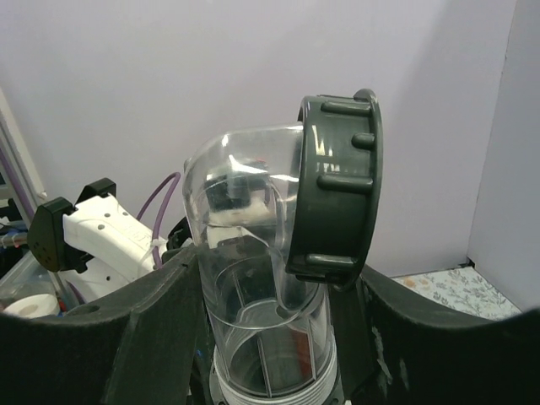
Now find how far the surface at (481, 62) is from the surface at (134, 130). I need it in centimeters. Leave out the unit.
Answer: 75
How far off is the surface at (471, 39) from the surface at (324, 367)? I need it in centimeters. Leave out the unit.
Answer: 79
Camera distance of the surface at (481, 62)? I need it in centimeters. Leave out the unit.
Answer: 71
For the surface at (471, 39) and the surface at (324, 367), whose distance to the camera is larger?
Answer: surface at (471, 39)
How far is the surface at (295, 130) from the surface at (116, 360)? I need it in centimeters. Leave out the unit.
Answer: 8
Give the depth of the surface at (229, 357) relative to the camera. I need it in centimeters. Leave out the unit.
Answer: 13
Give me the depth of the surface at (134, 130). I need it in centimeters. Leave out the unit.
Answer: 68
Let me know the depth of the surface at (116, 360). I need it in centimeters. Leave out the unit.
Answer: 6
